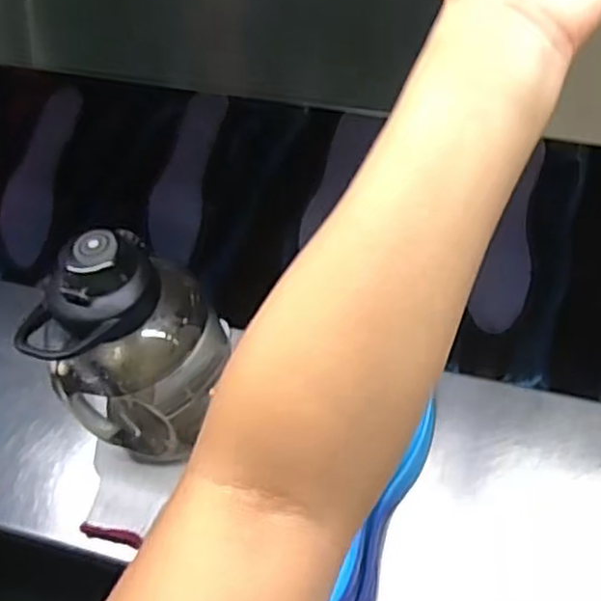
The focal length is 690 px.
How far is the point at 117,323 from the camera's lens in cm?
50.5

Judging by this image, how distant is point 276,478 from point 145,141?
0.745 m

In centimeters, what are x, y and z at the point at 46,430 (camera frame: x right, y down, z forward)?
(-22.1, 11.8, 67.0)

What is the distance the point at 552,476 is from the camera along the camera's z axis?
1.861 ft

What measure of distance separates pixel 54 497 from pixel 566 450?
1.479 ft

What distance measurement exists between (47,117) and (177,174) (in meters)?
0.172

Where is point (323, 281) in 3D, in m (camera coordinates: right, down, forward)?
(0.011, -0.007, 0.250)

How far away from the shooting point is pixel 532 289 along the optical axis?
2.260ft

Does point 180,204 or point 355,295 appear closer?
point 355,295

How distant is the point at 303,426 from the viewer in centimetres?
24.0

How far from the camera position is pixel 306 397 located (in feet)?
0.792

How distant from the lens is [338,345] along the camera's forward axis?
0.243 metres

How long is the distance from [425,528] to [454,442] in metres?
0.077

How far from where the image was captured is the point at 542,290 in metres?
0.687

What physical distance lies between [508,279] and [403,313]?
0.498 m

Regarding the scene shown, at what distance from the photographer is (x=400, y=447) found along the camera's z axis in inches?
10.09

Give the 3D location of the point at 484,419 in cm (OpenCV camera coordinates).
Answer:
(17.1, 10.7, 60.3)

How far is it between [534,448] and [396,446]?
37.8cm

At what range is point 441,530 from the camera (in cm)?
57.9
